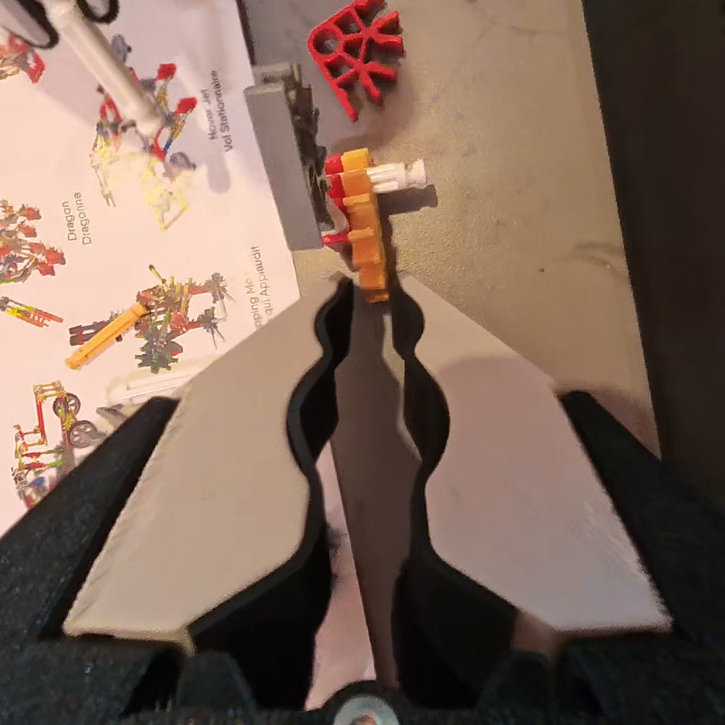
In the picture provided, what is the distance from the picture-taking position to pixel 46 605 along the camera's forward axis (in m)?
0.07

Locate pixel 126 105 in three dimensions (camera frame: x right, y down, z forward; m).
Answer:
(-0.048, -0.053, 0.123)

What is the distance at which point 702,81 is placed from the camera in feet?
0.42

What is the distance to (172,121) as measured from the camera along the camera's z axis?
0.16m

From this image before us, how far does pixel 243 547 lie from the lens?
0.239 ft

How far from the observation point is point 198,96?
16.0 centimetres

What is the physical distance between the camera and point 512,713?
56mm

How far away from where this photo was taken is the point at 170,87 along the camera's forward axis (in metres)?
0.16

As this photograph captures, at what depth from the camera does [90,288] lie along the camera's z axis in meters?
0.17

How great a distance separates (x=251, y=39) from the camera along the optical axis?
0.517ft
